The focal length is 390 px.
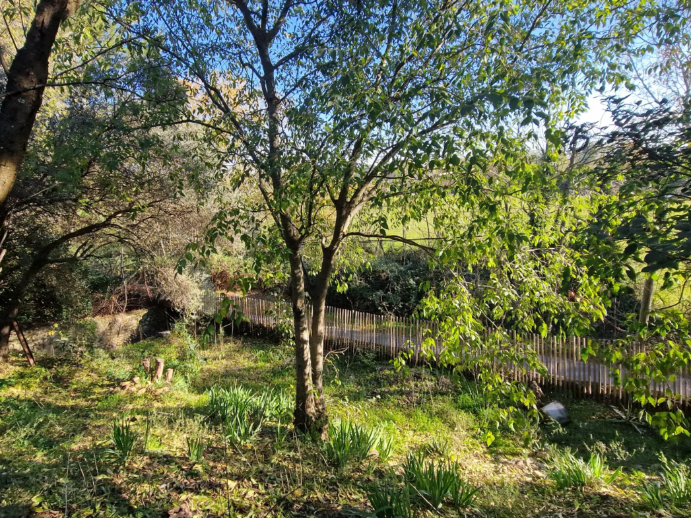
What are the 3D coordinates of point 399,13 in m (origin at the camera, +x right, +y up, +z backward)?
(0.41, 1.87, -3.01)

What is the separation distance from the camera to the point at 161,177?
6.46 metres

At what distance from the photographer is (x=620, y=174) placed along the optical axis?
109 inches

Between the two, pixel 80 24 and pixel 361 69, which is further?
pixel 80 24

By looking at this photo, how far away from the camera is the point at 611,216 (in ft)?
8.37

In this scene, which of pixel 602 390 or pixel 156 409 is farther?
pixel 602 390

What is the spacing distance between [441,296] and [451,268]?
0.55 m

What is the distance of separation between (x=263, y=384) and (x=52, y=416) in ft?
10.9

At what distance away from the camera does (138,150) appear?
4.18 m

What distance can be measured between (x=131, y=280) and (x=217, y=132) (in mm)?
8005

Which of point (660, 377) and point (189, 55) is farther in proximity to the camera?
point (189, 55)

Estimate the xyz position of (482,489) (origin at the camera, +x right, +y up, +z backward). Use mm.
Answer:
(1389, -2346, -4053)

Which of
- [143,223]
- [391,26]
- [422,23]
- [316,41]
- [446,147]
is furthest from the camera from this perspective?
[143,223]

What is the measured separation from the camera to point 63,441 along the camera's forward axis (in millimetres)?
4075

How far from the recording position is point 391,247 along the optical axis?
1289 cm

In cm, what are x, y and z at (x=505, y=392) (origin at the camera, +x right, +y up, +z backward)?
(131, -109, -327)

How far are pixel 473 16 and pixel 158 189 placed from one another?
5.42m

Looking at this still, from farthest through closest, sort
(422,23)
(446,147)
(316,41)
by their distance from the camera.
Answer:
1. (316,41)
2. (422,23)
3. (446,147)

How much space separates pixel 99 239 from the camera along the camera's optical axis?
7188 mm

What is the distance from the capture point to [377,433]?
444 cm

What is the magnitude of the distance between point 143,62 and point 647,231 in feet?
14.2

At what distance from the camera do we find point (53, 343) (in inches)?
317

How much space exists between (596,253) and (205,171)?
6.29 meters
